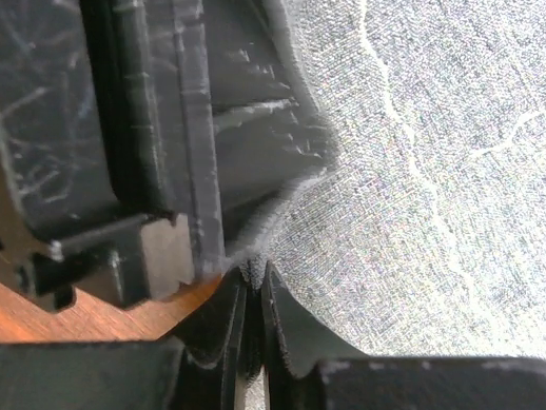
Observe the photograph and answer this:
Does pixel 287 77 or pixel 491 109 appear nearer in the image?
pixel 287 77

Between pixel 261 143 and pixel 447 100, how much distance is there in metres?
0.077

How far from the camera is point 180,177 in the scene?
0.064m

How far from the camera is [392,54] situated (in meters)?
0.137

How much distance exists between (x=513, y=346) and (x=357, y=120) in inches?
4.46

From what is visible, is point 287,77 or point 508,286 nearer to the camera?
point 287,77

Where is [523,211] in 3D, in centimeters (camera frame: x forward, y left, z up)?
(15.3, -9.1, -0.2)

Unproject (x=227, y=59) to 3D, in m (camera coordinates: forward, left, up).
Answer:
(0.087, 0.010, 0.030)

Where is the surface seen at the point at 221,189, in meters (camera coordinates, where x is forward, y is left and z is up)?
(0.091, 0.011, 0.003)

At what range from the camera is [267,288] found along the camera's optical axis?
0.388 ft

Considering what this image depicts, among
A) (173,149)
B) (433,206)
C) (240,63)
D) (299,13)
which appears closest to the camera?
(173,149)

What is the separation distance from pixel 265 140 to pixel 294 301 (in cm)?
4.1

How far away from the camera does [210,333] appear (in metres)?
0.085

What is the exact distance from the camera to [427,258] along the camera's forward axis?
6.04 inches

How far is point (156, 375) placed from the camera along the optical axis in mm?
31

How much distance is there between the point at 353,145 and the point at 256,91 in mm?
56

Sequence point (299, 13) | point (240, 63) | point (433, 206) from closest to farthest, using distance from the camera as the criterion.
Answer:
point (240, 63) → point (299, 13) → point (433, 206)

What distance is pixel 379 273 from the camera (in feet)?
0.511

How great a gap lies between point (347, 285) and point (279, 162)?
0.069 m

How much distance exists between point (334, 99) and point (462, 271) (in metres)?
0.080

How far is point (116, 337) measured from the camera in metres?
0.161

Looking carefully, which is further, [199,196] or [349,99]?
[349,99]

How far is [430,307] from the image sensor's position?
0.521 ft
